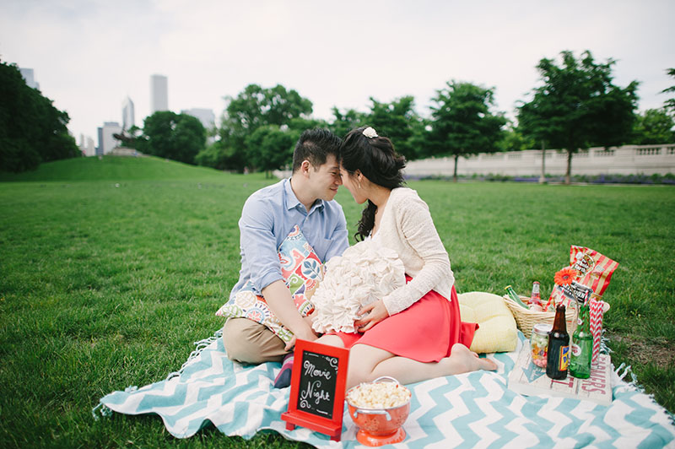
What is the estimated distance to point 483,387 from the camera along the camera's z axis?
98.0 inches

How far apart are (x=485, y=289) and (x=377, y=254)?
259cm

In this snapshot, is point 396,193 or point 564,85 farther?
point 564,85

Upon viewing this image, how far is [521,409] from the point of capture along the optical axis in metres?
2.31

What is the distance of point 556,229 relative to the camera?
8.12m

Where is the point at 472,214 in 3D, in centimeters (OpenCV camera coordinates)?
(370, -27, 1057)

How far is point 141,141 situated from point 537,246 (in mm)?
81950

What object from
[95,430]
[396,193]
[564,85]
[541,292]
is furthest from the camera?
[564,85]

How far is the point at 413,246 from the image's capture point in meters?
2.79

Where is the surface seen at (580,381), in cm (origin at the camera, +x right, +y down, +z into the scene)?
(158, 101, 250)

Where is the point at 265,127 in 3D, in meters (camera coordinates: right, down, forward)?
(-8.49, -11.38, 45.53)

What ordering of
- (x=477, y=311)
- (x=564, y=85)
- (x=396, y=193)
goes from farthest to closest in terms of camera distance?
(x=564, y=85)
(x=477, y=311)
(x=396, y=193)

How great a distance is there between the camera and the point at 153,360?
3.02 meters

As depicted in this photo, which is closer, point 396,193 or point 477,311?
point 396,193

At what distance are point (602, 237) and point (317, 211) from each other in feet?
21.1

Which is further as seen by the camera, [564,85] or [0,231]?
[564,85]

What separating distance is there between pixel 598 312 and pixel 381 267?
156 cm

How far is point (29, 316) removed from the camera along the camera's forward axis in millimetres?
3799

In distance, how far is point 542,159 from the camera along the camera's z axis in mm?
31906

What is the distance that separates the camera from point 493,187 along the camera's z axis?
22.3 m

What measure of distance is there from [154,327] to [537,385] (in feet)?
10.7

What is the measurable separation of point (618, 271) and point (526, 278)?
132 centimetres

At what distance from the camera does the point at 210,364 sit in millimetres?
2928
